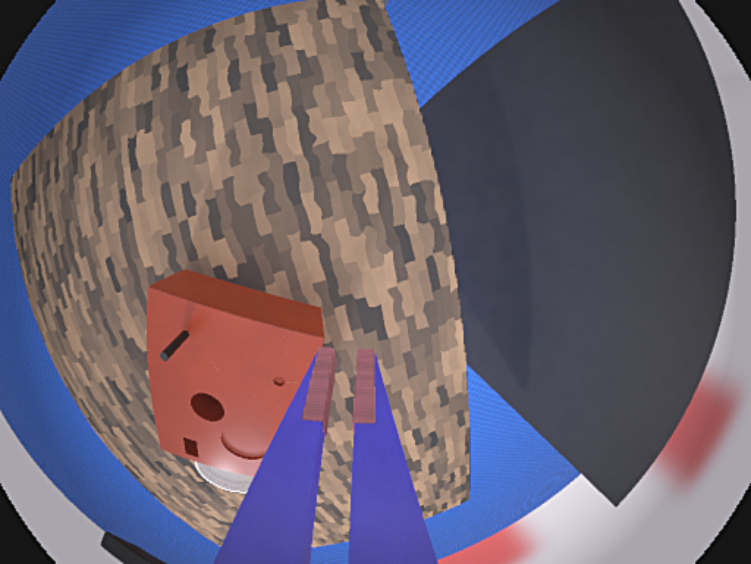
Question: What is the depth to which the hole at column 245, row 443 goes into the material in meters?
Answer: around 0.003 meters

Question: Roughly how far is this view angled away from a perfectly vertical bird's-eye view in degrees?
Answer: around 19 deg

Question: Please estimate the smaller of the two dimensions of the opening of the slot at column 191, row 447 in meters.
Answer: around 0.015 meters

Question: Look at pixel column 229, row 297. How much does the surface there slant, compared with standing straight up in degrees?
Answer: around 0 deg

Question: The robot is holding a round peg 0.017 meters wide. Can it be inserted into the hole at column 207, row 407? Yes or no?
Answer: yes

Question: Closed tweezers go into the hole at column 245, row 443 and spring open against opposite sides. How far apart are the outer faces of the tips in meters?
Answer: around 0.048 meters

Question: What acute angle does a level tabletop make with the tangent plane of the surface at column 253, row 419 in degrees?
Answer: around 2 deg

